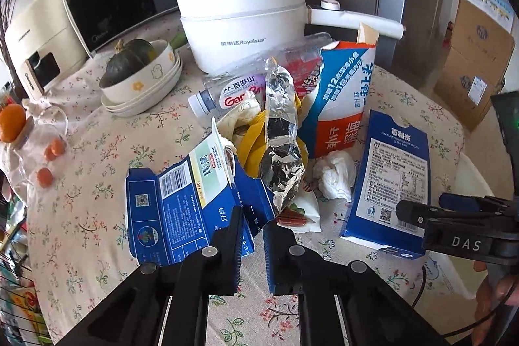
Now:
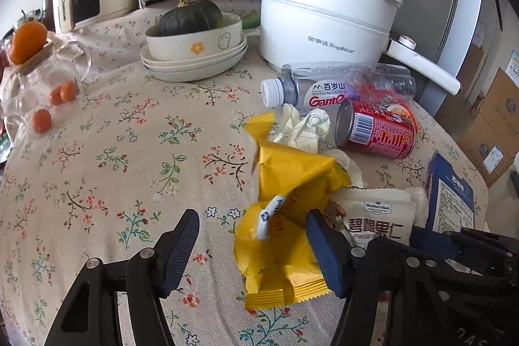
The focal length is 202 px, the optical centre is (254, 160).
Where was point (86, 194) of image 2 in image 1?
[91, 220]
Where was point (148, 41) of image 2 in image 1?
[103, 91]
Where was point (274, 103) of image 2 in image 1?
[200, 113]
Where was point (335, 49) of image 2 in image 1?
[247, 44]
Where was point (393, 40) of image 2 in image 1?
[312, 9]
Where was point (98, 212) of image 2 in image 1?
[101, 230]
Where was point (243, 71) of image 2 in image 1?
[183, 87]
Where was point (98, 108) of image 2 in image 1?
[84, 154]
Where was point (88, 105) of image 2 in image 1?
[76, 154]
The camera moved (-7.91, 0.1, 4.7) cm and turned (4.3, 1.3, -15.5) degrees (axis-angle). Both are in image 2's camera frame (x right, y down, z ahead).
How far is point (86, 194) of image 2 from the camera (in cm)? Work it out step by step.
Same point in image 1: (91, 220)
Lens distortion: too large to triangulate
Depth ≈ 14.2 cm
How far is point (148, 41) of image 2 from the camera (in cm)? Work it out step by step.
Same point in image 1: (103, 91)
Lens distortion: too large to triangulate
Depth ≈ 21.6 cm
